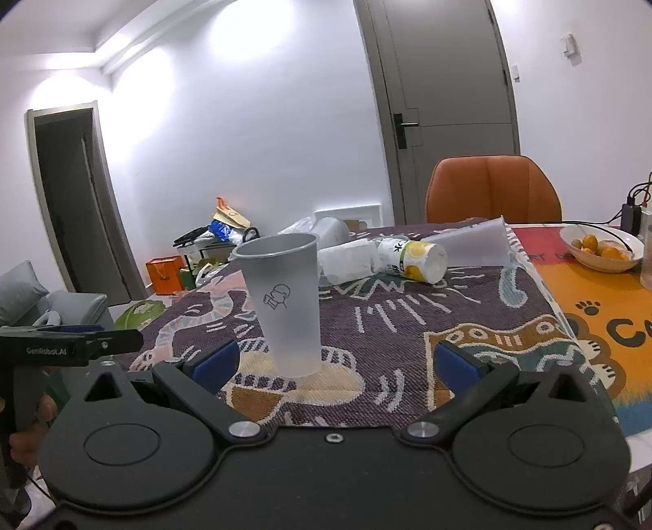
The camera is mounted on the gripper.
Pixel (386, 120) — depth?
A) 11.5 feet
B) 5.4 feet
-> B
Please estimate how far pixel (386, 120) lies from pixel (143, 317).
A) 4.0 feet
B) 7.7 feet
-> B
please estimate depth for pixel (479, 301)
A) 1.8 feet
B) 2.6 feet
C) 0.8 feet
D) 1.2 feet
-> D
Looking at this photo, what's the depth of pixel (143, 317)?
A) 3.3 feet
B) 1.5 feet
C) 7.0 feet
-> C
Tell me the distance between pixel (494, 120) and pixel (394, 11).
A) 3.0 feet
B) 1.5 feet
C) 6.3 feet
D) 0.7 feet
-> A
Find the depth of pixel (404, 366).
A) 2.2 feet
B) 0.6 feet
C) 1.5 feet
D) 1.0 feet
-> D
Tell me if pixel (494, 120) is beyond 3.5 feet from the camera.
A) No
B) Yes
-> B
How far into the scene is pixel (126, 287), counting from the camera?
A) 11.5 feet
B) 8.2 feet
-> B
